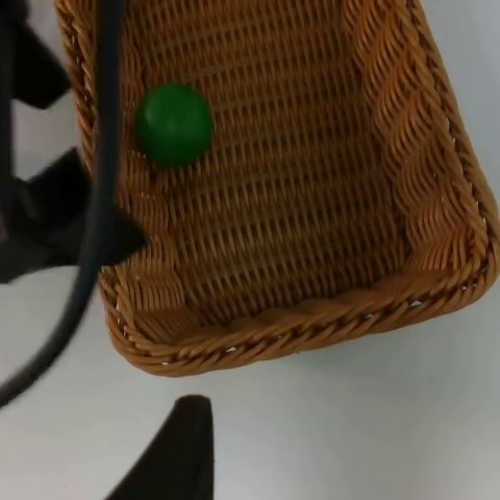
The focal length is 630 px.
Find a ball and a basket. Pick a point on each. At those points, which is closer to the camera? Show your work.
Ball: pixel (175, 122), depth: about 34.1 cm
Basket: pixel (305, 319), depth: about 29.2 cm
Depths: 29.2 < 34.1
Closer to the camera: basket
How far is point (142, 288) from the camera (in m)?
0.318
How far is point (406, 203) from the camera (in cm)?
35.3
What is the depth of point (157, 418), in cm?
34.7
